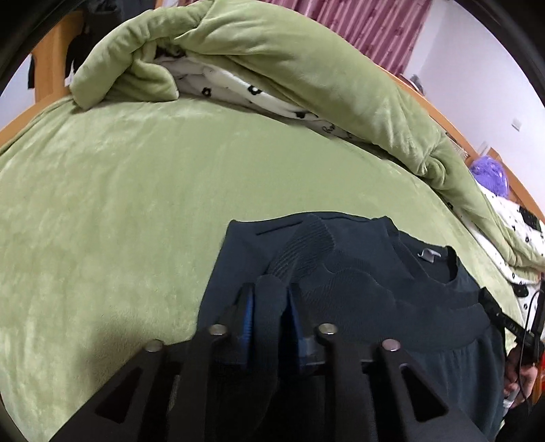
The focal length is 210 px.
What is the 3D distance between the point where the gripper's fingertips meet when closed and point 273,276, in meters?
0.010

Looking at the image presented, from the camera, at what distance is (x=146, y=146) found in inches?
8.32

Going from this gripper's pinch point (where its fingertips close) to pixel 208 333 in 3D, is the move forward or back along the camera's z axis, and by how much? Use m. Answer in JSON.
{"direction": "back", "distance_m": 0.059}

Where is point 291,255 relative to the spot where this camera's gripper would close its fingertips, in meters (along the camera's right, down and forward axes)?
(0.016, -0.021, 0.018)

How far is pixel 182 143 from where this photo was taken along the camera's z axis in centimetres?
23.2

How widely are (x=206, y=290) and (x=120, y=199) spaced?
0.391 ft

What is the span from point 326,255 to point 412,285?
10.9 cm

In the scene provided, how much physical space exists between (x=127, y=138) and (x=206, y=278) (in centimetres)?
23.6

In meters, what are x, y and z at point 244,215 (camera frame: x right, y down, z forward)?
(-0.023, -0.019, 0.186)

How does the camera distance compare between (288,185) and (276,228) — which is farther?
(288,185)

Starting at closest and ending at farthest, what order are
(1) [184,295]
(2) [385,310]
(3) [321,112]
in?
1. (1) [184,295]
2. (2) [385,310]
3. (3) [321,112]

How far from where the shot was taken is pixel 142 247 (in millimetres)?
136

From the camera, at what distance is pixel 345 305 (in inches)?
5.67

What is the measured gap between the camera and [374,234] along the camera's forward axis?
0.675 feet

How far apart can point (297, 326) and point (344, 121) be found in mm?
404

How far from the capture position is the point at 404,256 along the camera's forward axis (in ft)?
0.653

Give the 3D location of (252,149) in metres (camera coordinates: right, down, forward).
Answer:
(-0.022, -0.118, 0.267)

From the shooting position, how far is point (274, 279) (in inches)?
4.98

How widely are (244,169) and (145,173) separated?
11.2 cm

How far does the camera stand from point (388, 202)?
0.949ft

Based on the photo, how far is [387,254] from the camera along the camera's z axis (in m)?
0.193

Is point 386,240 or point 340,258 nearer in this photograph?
point 340,258

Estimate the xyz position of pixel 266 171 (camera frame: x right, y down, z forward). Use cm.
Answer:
(-0.4, -7.7, 24.1)

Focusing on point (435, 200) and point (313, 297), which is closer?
point (313, 297)

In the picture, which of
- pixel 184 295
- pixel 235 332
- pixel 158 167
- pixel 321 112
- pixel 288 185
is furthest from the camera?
pixel 321 112

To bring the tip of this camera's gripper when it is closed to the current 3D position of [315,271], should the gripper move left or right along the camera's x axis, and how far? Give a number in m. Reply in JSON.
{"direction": "right", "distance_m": 0.036}

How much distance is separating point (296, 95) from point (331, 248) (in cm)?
31.5
